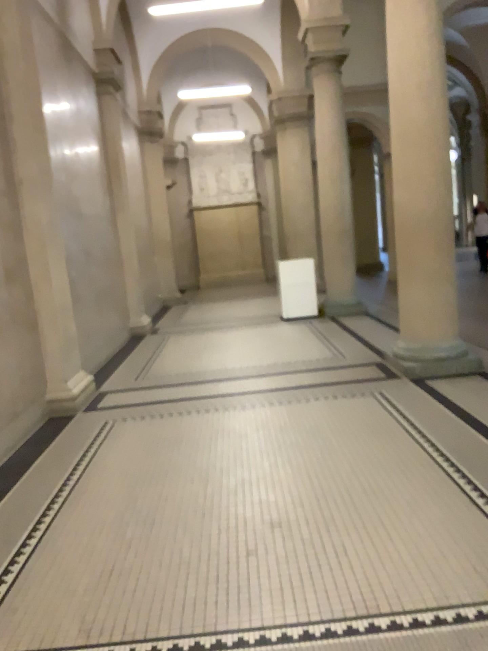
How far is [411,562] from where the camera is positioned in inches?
92.5

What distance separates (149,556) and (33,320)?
2.88 meters

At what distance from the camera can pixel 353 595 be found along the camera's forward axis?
7.13 feet

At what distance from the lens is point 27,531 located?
9.60 ft

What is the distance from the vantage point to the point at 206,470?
349 centimetres

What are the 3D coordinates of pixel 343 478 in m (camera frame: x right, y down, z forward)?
(0.57, 0.90, 3.20)

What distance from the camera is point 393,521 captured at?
2.68 meters

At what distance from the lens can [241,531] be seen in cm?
273

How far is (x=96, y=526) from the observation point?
9.57 ft

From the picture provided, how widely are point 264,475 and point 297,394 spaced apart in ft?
5.49

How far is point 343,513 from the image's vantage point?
2.80 metres

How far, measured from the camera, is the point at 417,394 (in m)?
4.62

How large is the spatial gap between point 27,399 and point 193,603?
9.56ft

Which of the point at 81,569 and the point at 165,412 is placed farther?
the point at 165,412

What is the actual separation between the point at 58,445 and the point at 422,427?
2.70 m

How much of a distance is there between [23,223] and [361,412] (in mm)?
3283

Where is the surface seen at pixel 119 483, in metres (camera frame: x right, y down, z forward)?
(-0.78, 0.99, 3.43)

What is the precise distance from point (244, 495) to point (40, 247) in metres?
3.12

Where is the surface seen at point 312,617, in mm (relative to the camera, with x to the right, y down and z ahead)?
(253, 1101, 2062)
